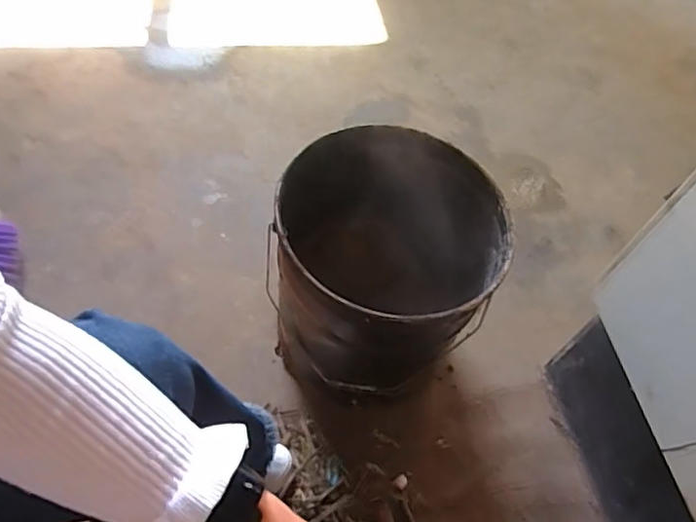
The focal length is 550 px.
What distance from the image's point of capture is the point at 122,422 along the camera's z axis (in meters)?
0.31

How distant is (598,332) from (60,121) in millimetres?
1176

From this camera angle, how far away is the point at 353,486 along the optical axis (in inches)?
31.57

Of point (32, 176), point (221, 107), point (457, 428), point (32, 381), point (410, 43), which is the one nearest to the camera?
point (32, 381)

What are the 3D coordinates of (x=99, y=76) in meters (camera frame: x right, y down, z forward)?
(-0.596, -0.445, 1.362)

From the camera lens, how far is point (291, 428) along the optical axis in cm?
86.5

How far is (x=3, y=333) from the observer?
0.30m

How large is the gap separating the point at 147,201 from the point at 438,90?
745 mm

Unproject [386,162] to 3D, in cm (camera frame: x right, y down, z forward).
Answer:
(5.6, -14.0, 78.1)

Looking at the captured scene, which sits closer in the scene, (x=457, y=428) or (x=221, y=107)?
(x=457, y=428)

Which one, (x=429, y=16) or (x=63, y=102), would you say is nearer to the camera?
(x=63, y=102)

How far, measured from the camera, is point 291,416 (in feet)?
2.89

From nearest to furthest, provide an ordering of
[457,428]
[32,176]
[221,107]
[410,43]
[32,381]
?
[32,381]
[457,428]
[32,176]
[221,107]
[410,43]

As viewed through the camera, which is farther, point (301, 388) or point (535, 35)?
point (535, 35)

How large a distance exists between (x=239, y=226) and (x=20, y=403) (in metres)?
0.83

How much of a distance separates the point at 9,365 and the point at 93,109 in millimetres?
1126

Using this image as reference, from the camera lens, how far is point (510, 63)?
1.52 m

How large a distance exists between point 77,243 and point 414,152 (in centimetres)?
67.5

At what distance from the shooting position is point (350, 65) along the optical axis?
1.42 metres

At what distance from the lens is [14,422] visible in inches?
11.81

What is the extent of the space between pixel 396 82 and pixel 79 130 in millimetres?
746

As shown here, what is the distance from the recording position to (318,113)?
1302mm

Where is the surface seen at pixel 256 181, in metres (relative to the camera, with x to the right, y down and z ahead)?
(-0.193, -0.169, 1.184)
